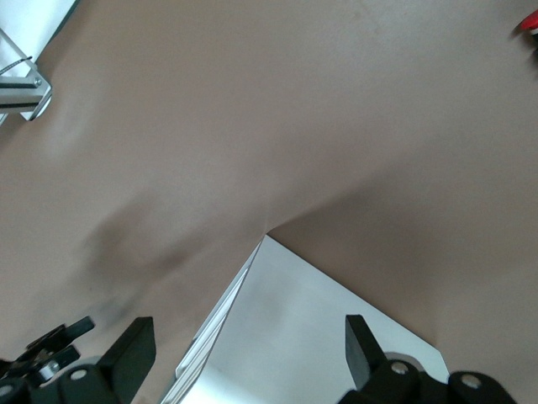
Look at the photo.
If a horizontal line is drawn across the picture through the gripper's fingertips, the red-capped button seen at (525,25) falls above it.
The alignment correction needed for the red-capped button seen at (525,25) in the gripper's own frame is 11.8 in to the right and 9.2 in up.
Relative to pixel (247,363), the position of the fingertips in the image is higher.
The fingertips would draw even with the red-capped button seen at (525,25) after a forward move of 8.9 in.
